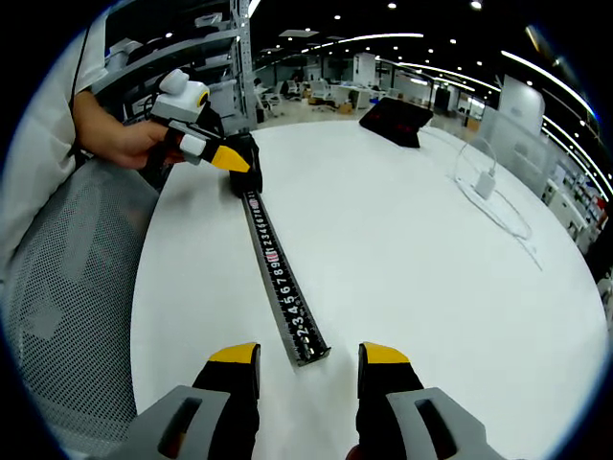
**Question:** The surface at 334,352 is how far from the camera? Use mm.
**Answer:** 142

**Question:** How far is the surface at 219,343 from me, looking through this camera? Use mm.
**Answer:** 144

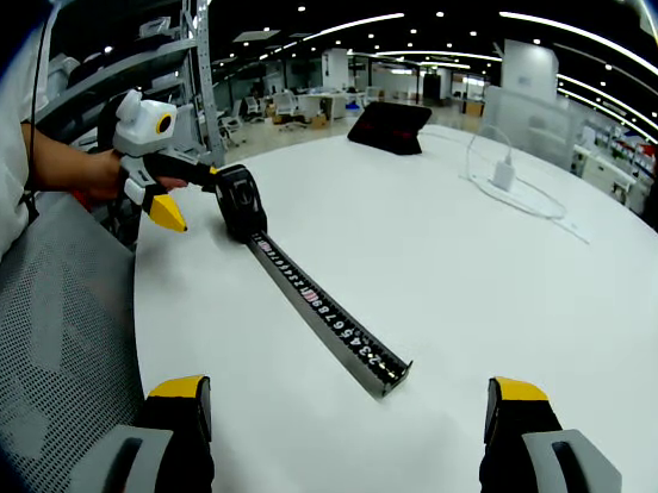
**Question:** The surface at 334,450 is how far from the camera? Use mm.
**Answer:** 119

**Question:** How far is the surface at 494,344 from me, looking through this camera? Use mm.
**Answer:** 164

